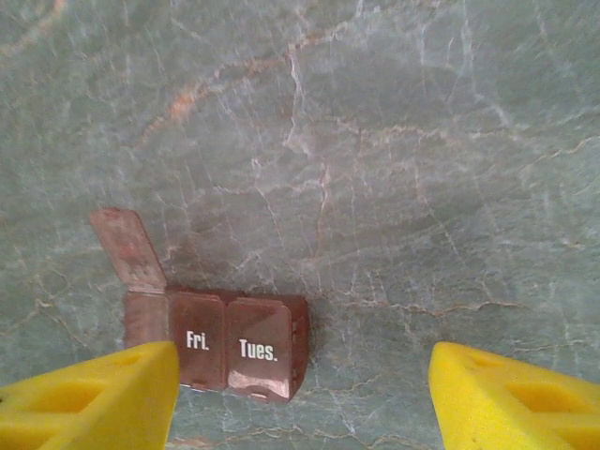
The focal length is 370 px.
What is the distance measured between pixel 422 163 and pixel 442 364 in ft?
0.265

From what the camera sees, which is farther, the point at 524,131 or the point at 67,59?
the point at 67,59

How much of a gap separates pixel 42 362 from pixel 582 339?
275 millimetres

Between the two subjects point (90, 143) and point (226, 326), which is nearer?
point (226, 326)

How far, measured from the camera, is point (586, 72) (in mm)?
124

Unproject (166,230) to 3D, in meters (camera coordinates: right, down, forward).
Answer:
(-0.070, 0.004, 0.186)

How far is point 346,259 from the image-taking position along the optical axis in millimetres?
153

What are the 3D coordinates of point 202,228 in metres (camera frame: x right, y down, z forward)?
(-0.050, 0.003, 0.179)

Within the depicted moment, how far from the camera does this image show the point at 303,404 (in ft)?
0.526

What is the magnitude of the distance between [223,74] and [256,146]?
0.131ft

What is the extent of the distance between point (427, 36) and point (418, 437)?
0.157 meters

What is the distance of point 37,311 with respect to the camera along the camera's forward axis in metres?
0.221

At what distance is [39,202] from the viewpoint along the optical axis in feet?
0.722

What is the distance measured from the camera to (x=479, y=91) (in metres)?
0.135

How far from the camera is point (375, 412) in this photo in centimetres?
14.9

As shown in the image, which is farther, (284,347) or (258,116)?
(258,116)

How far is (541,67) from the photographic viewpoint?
0.128m
